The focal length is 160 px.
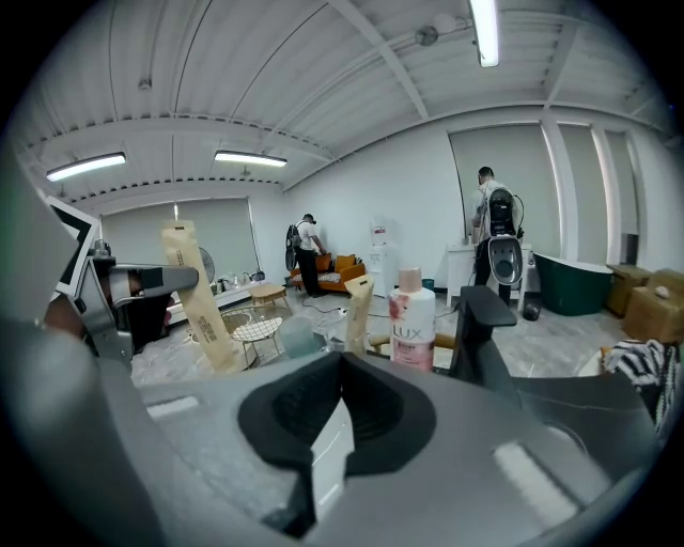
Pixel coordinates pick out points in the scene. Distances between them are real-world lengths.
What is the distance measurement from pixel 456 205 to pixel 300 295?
10.989ft

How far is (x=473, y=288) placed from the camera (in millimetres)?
181

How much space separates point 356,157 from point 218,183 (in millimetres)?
3186

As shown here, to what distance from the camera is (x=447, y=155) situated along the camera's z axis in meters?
1.857

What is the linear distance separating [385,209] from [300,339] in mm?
2822

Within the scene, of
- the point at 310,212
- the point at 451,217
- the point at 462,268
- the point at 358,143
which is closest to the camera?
the point at 462,268

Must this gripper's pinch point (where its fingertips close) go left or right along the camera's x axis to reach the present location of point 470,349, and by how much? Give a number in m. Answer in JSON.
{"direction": "right", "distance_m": 0.159}

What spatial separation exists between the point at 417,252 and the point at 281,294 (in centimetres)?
229.8

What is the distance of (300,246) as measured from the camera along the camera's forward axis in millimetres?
2798

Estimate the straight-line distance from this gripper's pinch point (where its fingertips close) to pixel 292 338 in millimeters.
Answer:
250

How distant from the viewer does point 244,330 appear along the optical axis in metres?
1.133

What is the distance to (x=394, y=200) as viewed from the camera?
2.553 m

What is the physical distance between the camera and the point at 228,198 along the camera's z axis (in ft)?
10.585

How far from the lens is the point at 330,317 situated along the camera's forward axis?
224.7 cm

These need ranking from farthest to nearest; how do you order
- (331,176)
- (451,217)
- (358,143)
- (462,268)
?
1. (331,176)
2. (358,143)
3. (451,217)
4. (462,268)

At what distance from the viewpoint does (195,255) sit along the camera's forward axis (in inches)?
6.47

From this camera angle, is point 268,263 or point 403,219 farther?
point 268,263

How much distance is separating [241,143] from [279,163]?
746mm

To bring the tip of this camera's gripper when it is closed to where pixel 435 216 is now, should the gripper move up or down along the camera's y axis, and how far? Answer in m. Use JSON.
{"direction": "up", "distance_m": 0.949}

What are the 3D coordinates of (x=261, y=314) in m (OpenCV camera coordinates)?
(-1.433, 0.718, 2.607)

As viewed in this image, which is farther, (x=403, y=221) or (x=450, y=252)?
(x=403, y=221)

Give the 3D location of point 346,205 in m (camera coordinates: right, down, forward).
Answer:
(0.079, -1.405, 3.166)

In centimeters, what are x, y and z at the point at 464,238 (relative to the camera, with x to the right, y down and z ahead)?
(180.8, -52.3, 204.1)

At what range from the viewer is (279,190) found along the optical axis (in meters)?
4.162

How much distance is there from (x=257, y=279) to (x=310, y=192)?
101.68 inches

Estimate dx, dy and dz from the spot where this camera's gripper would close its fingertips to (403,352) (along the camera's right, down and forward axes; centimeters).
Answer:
(9.6, 6.2, 10.8)

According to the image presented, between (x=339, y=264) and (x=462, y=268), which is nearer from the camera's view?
(x=462, y=268)
